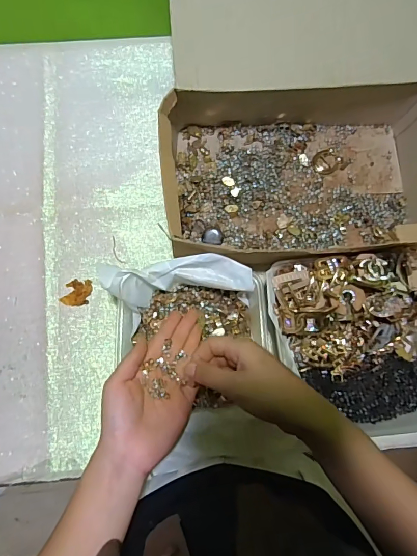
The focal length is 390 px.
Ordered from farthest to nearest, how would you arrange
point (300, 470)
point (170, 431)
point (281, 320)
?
point (281, 320), point (300, 470), point (170, 431)

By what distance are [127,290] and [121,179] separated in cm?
18.3

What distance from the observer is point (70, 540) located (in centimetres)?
31.6

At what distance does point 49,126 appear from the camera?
0.54 metres

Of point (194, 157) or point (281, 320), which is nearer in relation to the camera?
point (281, 320)

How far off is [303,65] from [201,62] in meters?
0.12

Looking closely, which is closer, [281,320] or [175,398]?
[175,398]

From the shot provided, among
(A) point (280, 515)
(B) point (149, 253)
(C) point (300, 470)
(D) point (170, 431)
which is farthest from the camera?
(B) point (149, 253)

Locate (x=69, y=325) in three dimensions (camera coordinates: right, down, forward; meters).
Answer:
(-0.175, 0.059, 0.484)

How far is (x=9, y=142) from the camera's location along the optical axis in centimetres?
52.9

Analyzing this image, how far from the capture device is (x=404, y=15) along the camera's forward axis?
461 millimetres

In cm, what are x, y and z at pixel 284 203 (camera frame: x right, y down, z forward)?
(10.2, -10.2, 52.9)

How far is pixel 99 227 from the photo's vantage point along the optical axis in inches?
20.15

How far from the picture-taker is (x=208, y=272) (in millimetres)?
432

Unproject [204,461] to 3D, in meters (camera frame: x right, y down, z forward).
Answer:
(-0.005, 0.182, 0.397)

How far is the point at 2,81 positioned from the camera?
54.3cm

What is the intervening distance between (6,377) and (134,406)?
0.694 ft

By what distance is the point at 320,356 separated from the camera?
0.45m

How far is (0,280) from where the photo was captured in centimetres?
49.0

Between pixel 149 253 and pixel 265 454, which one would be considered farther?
pixel 149 253

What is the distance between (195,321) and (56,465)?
239 millimetres

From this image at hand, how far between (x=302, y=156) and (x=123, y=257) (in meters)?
0.28

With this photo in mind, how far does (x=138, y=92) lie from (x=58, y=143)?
5.38 inches
